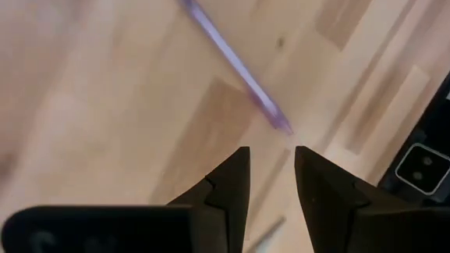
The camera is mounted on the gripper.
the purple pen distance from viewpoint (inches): 9
